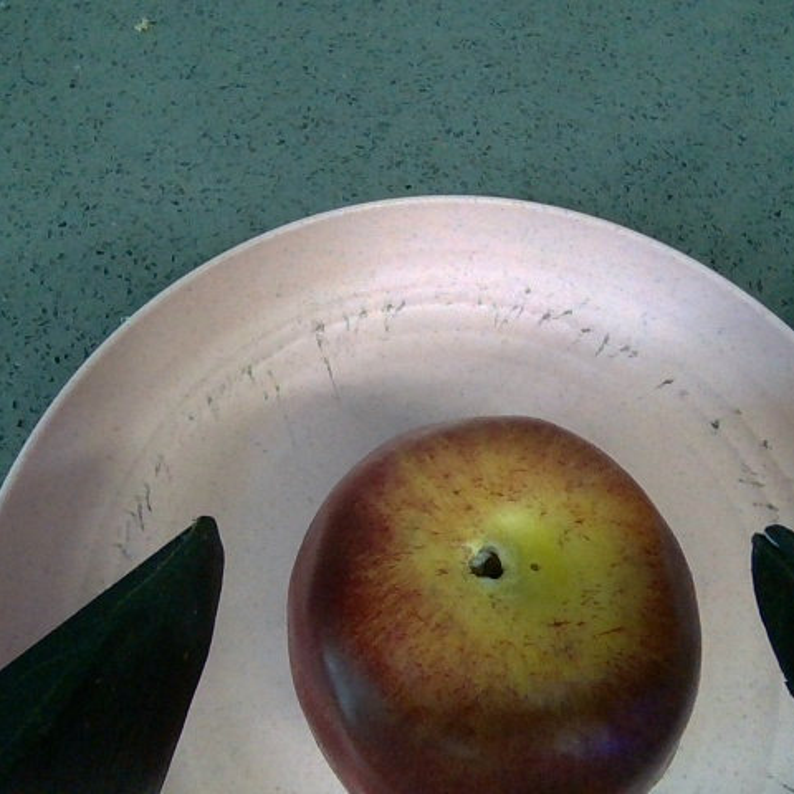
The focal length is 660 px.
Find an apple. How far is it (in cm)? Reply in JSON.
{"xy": [497, 604], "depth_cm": 10.0}
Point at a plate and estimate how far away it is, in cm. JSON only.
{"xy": [389, 331], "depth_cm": 19.7}
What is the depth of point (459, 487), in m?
0.11
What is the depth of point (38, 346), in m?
0.20
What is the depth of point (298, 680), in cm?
11.0
